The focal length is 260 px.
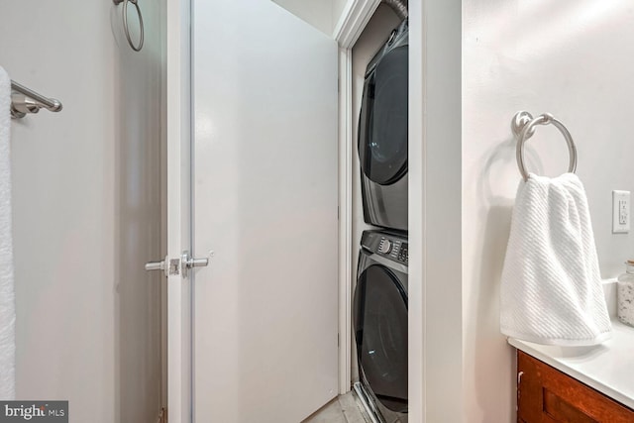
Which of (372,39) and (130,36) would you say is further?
(372,39)

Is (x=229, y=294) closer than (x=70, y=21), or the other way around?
(x=70, y=21)

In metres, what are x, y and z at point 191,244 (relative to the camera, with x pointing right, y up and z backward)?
(-0.47, -0.12, -0.99)

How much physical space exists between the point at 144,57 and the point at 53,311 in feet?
3.69

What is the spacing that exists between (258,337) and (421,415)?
73 cm

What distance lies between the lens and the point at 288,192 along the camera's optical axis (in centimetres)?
129

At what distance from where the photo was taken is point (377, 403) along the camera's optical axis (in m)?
1.32

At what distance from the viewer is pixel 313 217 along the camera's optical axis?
1.39m

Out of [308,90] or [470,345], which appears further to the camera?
[308,90]

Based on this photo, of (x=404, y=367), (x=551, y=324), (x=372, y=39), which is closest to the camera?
(x=551, y=324)

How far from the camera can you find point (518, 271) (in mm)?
596

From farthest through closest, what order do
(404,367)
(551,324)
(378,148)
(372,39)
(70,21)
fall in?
(372,39) → (378,148) → (404,367) → (70,21) → (551,324)

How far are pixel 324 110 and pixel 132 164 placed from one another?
0.95m

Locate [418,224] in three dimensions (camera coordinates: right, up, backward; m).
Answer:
(0.28, -0.03, -0.71)

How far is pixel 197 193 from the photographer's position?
1.01 metres

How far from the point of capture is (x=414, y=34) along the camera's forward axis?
0.72m

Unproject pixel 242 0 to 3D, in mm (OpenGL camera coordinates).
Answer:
(-321, 906, -1125)

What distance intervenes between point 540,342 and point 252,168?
3.57 ft

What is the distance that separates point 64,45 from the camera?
28.7 inches

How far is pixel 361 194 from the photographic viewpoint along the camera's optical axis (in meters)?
1.59

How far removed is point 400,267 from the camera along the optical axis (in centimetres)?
108

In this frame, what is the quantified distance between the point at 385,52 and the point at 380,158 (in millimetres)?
482

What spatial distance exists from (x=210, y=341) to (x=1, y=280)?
2.43 ft
